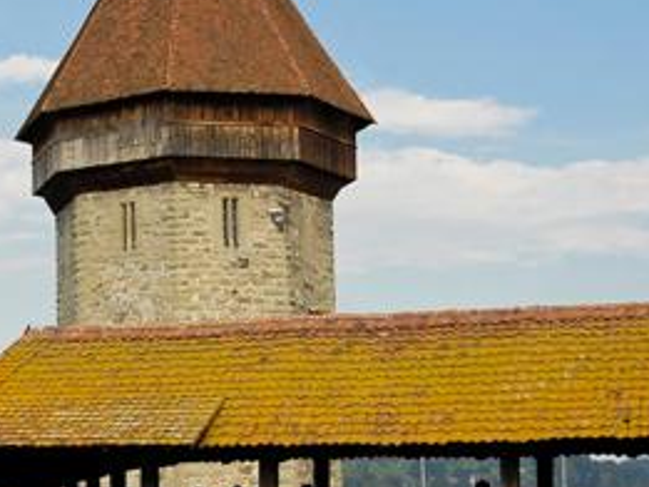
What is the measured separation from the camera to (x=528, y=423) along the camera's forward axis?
72.7ft

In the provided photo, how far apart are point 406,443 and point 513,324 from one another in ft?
10.7

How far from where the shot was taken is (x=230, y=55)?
54.9 meters

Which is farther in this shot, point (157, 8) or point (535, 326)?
point (157, 8)

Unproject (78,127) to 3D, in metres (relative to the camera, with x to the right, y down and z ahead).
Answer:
(-7.19, -3.40, 55.27)

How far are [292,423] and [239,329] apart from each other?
275 cm

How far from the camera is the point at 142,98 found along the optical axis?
54021 mm

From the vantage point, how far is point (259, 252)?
54.6m

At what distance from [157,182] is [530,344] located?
102ft

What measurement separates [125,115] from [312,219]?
6466 millimetres

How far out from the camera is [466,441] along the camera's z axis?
2194 centimetres

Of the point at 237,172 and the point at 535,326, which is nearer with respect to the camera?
the point at 535,326

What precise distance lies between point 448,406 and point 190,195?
1246 inches

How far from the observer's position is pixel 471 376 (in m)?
23.5

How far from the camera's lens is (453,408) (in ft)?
74.9

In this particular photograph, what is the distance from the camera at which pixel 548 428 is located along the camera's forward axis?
864 inches

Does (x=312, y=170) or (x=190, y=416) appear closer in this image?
(x=190, y=416)

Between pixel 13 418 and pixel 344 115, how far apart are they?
3499 cm

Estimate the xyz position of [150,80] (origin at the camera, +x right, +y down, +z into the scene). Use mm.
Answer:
(-4930, -4621, 53792)

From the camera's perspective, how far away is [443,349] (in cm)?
2444

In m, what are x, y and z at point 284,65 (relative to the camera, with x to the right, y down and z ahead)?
(-1.17, -5.13, 55.27)
